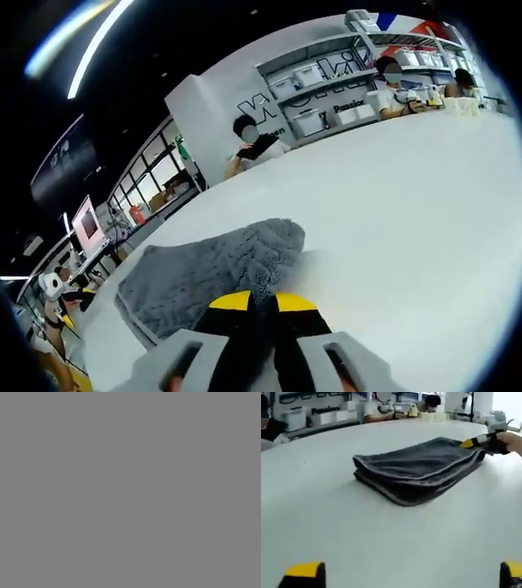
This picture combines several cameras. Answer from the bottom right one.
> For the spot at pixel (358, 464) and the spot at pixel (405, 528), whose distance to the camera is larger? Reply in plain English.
It's the spot at pixel (358, 464).
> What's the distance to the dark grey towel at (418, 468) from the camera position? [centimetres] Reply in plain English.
It's 32.1 cm away.
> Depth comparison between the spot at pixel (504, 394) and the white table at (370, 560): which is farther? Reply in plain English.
I'd go with the spot at pixel (504, 394).
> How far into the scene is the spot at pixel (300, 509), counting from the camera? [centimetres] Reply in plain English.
27.2 cm.
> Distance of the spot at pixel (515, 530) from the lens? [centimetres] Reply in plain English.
I'd say 19.5 cm.
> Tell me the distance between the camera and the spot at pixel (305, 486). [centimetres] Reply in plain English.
It's roughly 35.3 cm from the lens.
